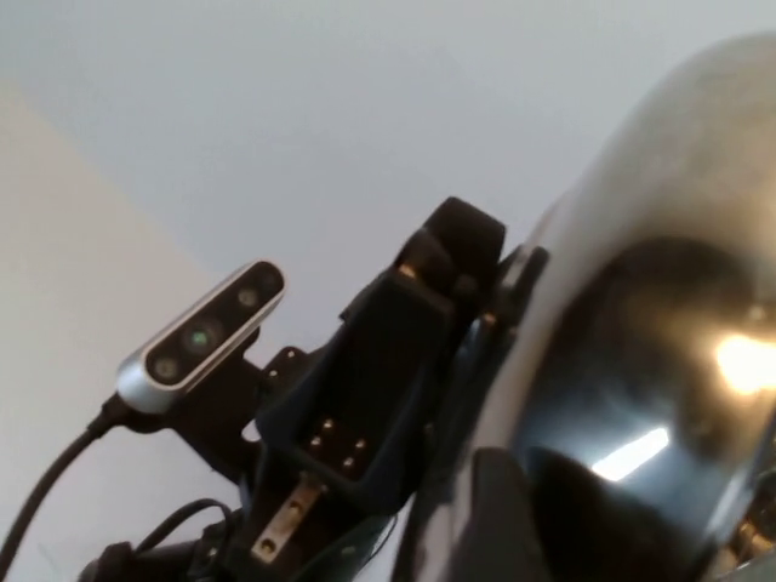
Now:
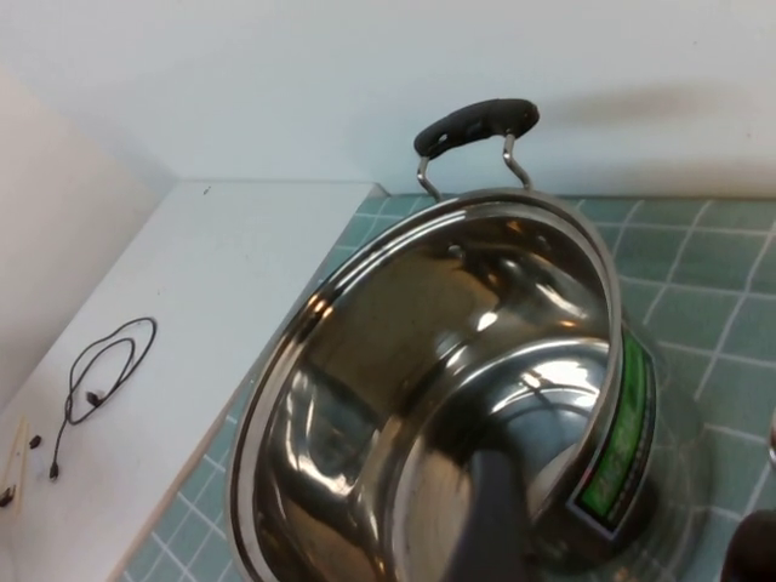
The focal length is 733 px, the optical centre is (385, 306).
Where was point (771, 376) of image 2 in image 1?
out of view
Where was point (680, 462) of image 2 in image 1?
out of view
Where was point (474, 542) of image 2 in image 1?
on the gripper
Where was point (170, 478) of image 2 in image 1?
out of view
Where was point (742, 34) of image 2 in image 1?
out of view
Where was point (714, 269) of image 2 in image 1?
out of view
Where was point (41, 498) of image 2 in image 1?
out of view
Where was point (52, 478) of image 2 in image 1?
out of view
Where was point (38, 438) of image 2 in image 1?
out of view
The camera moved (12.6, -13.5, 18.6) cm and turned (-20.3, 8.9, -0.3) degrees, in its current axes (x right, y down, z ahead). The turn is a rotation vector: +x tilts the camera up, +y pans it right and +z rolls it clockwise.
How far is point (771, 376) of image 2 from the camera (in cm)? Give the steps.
Same point in image 1: out of view, so can't triangulate
Depth ≈ 37.4 cm
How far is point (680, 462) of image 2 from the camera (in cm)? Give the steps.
Same point in image 1: out of view, so can't triangulate
Depth ≈ 32.9 cm
